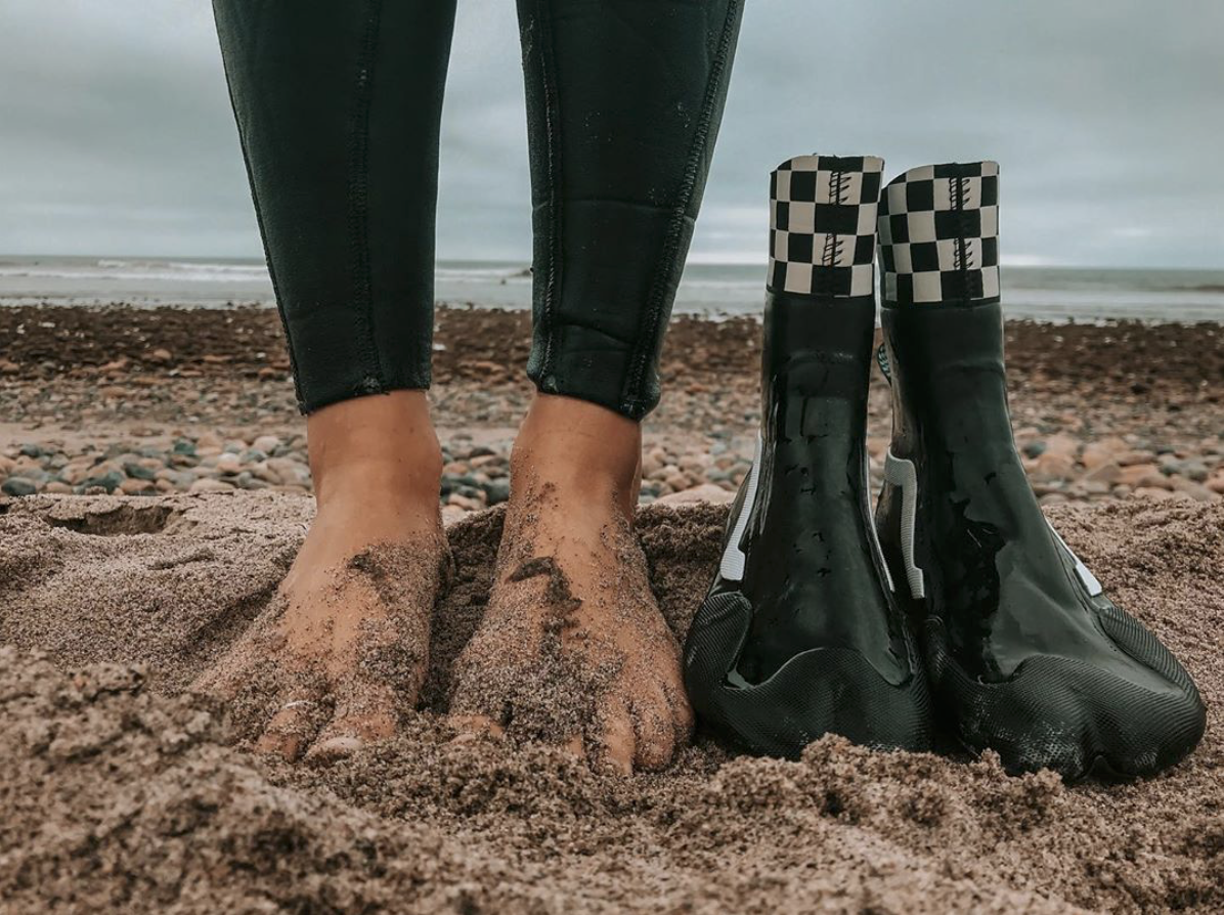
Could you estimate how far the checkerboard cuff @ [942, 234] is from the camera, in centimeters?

62.4 centimeters

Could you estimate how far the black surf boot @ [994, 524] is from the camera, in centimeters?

59.7 centimeters

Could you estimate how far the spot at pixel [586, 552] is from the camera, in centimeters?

62.1 centimeters

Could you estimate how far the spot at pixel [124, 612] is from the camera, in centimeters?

67.6 centimeters

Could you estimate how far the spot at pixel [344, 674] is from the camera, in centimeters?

56.5 centimeters

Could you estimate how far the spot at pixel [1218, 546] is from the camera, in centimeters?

75.8 centimeters

